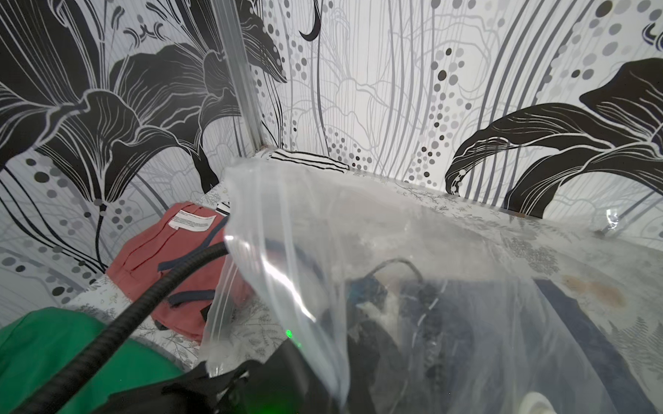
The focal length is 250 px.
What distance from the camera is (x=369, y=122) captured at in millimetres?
563

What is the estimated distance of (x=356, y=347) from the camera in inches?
3.44

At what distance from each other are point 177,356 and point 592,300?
0.592 metres

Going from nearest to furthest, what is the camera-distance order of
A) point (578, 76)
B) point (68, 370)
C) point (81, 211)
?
point (68, 370)
point (578, 76)
point (81, 211)

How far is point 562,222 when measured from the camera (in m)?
0.469

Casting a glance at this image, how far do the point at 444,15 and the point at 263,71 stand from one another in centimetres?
40.6

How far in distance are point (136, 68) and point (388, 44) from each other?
449mm

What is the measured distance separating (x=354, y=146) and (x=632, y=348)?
0.545 m

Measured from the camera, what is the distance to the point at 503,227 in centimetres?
46.2

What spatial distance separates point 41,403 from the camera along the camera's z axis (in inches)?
3.19

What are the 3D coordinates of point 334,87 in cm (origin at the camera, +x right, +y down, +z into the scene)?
(0.7, -24.6, 55.4)

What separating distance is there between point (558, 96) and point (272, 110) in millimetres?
591

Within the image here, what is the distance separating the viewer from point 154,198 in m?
0.531

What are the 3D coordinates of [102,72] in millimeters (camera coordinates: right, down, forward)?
(-363, -199, 405)

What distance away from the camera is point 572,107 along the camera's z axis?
0.388 m

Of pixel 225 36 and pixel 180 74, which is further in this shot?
pixel 225 36

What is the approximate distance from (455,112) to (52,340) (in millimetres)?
706

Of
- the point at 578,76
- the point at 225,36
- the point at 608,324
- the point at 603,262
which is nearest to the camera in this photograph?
the point at 608,324

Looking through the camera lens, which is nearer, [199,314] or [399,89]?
[199,314]

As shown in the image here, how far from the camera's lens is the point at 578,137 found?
1.323ft

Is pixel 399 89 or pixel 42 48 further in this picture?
pixel 399 89

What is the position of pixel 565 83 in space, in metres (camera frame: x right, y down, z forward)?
(0.360, -0.177, 0.377)

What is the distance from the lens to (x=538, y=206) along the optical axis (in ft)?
1.600
